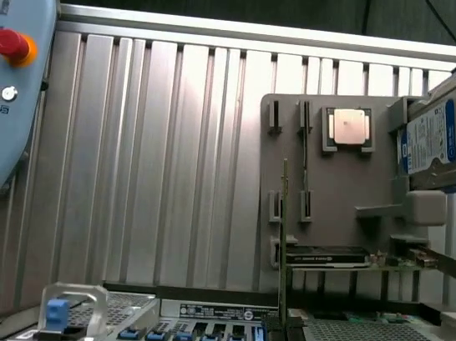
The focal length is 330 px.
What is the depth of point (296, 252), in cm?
33.5
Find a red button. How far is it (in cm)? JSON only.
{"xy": [13, 43], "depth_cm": 34.7}
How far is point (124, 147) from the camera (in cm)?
40.0
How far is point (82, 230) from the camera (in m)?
0.388
